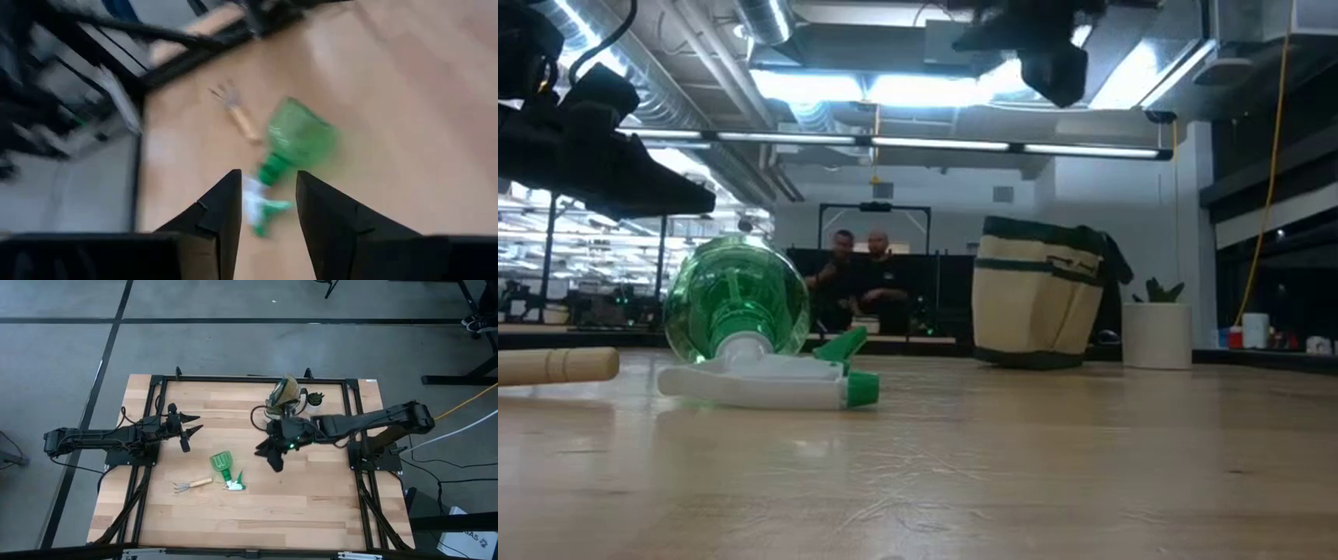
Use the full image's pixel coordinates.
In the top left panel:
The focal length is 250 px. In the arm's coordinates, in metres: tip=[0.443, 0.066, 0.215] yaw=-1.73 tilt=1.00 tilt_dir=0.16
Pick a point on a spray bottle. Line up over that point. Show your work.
Spray bottle: pixel (299, 140)
Going straight down, the gripper lands at: (346, 255)
Error right in the image ≈ -0.020 m
Error up in the image ≈ 0.120 m
Image right, in the arm's axes = (cos(yaw), sin(yaw)) = (cos(-1.73), sin(-1.73)) = (-0.159, -0.987)
Image up, in the arm's axes = (-sin(yaw), cos(yaw)) = (0.987, -0.159)
Move = error right × image right + error up × image up = -0.020 × (-0.159, -0.987) + 0.120 × (0.987, -0.159) = (0.122, 0.001) m
Target = tip + move = (0.443, 0.066) + (0.122, 0.001) = (0.565, 0.067) m
Length of the move = √(0.122² + 0.001²) = 0.122 m
Already lined up (within 0.02 m)? 0.122 ≥ 0.02, so no
